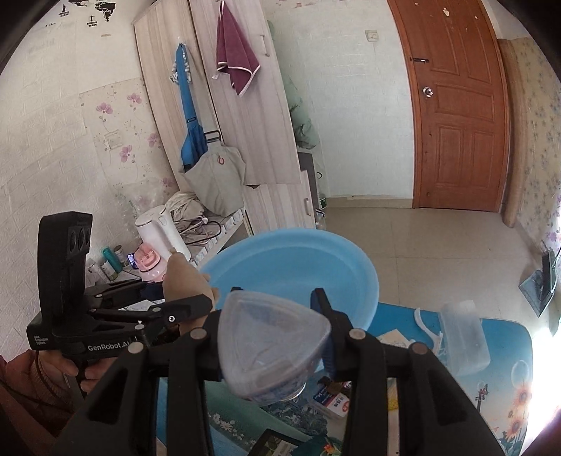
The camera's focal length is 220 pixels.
Camera-to-white kettle at pixel (161, 235) range?

about 60.4 centimetres

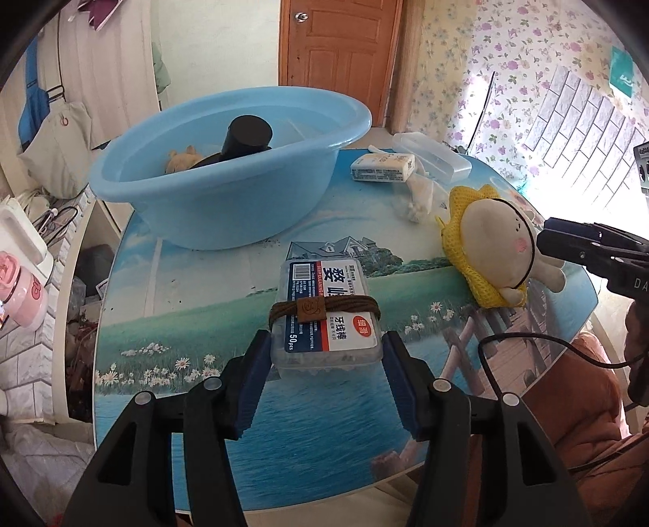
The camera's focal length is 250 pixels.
Camera-to-picture-printed bench at pixel (170, 324) range?

about 15.0 centimetres

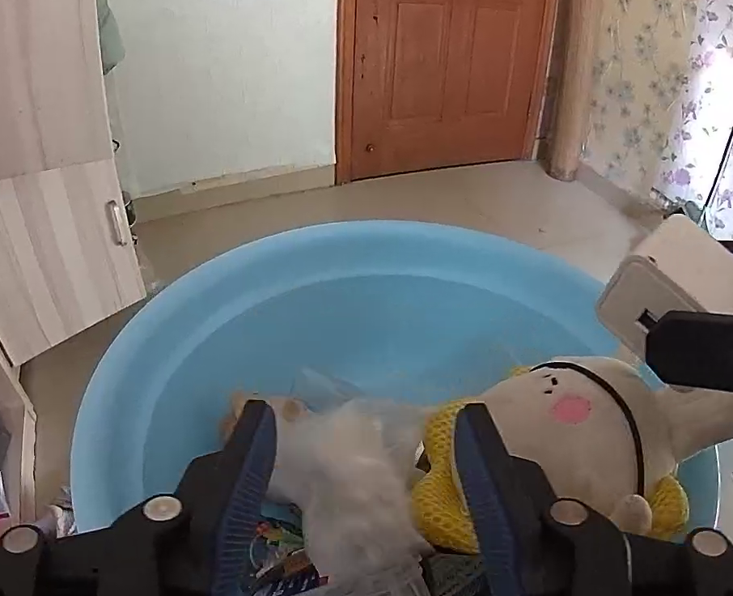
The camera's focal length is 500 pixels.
Camera-to-pixel (559, 209) range?

about 164.5 centimetres

